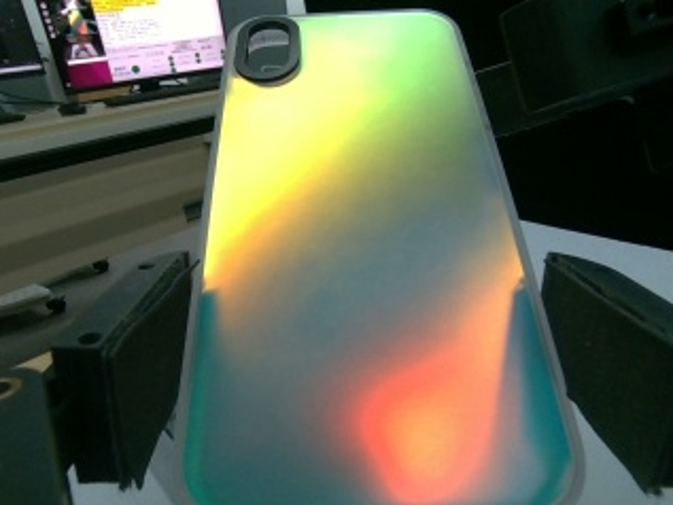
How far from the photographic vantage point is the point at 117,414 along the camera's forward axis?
66 mm

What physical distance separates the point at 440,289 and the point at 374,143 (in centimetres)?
3.7

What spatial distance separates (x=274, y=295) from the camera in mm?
86

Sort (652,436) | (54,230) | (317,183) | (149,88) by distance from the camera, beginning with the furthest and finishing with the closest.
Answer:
(149,88) → (54,230) → (317,183) → (652,436)

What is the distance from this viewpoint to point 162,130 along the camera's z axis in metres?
1.09

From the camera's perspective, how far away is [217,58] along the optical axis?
68.79 inches

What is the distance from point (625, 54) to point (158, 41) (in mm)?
1787

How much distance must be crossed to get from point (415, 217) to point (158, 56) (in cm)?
178.2

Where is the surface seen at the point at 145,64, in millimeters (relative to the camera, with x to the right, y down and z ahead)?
(-675, -664, 1583)

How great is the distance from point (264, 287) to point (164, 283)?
18 mm

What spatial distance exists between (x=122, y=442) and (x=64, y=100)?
1751mm

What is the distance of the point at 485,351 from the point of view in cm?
8.2

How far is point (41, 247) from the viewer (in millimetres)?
1251

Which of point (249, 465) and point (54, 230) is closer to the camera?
point (249, 465)

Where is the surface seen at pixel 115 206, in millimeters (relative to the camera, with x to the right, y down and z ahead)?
(-667, -138, 1355)

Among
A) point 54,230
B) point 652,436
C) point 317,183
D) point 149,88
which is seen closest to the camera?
point 652,436

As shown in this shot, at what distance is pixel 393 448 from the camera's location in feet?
0.25

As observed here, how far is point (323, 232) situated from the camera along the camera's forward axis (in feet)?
0.30

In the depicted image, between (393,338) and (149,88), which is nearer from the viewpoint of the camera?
(393,338)

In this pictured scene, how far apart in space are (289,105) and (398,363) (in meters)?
0.07

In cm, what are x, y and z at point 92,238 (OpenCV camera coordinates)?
(-73.2, -4.2, 134.0)

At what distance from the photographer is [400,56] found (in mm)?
125
